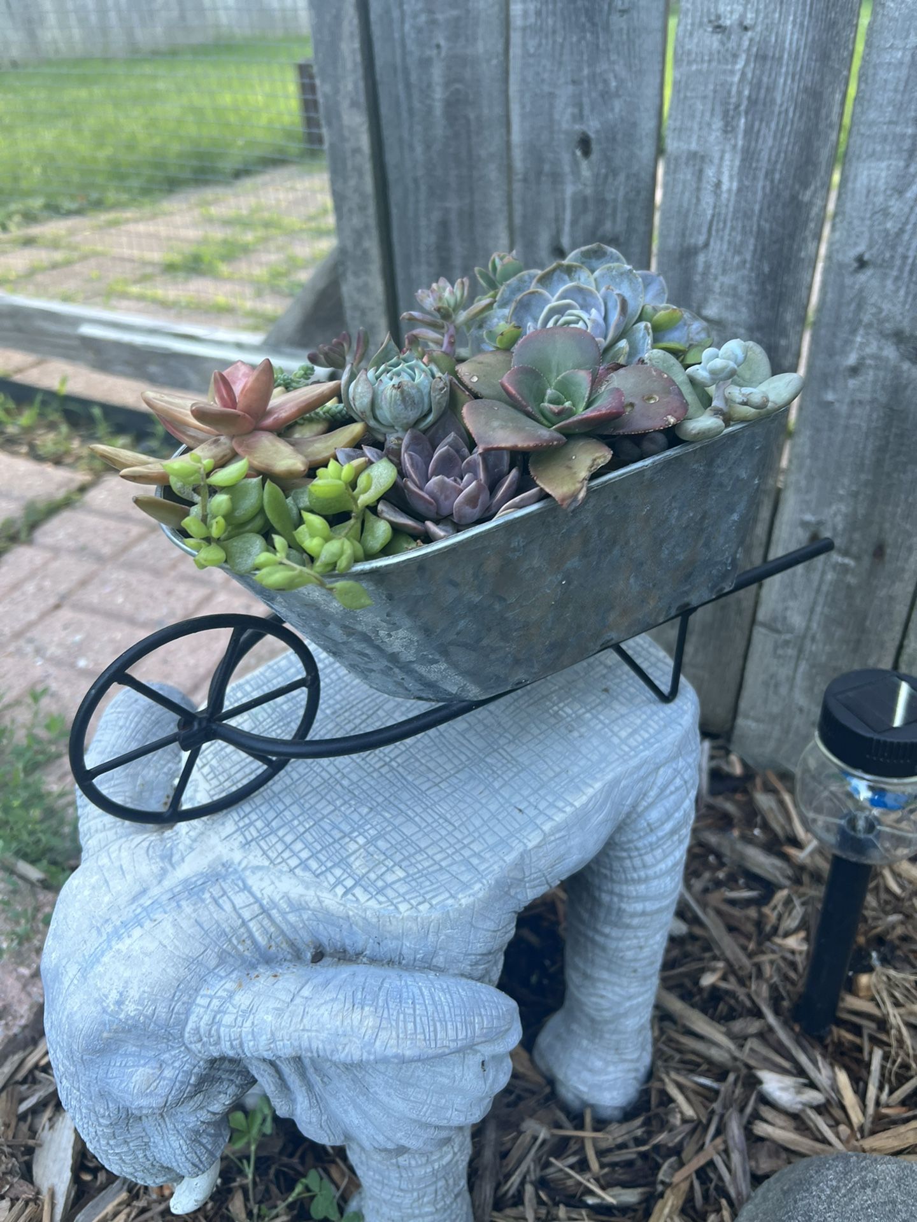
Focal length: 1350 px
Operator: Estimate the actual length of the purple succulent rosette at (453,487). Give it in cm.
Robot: approximately 7.9 centimeters
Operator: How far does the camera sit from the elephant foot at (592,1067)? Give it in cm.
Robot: approximately 90.0 centimeters
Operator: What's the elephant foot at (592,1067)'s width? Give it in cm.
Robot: approximately 7.7 centimeters
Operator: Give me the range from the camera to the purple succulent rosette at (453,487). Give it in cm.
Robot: approximately 65.0 centimeters
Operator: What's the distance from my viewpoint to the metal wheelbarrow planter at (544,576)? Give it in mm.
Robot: approximately 684 millimeters
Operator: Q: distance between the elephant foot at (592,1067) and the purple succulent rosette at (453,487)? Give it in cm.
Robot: approximately 45.1 centimeters
